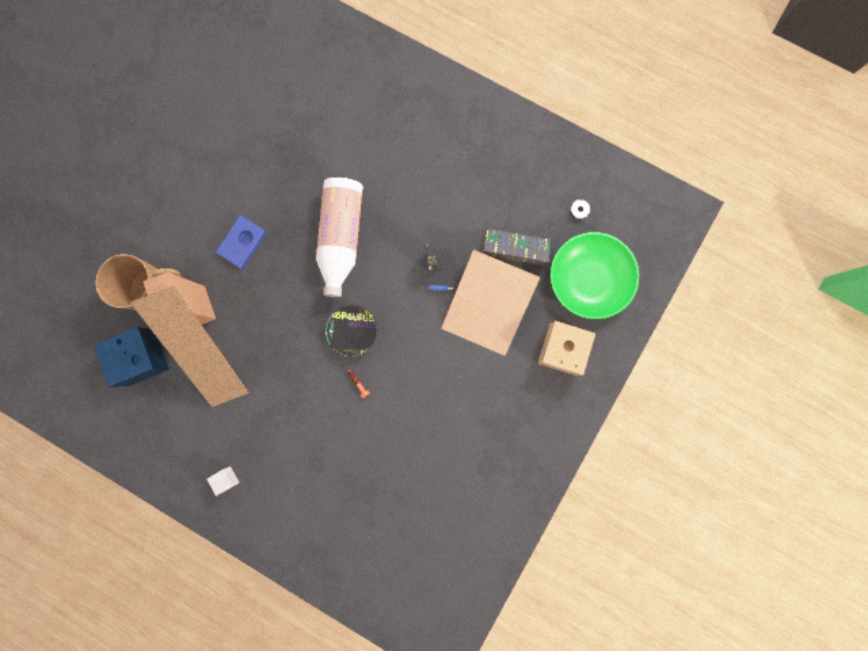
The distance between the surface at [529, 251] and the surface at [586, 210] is 12.3 cm.
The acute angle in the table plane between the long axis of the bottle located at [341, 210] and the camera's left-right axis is 85°.
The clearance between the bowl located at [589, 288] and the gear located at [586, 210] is 3.5 cm.
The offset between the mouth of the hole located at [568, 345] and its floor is 1.4 cm.
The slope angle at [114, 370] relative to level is 0°.
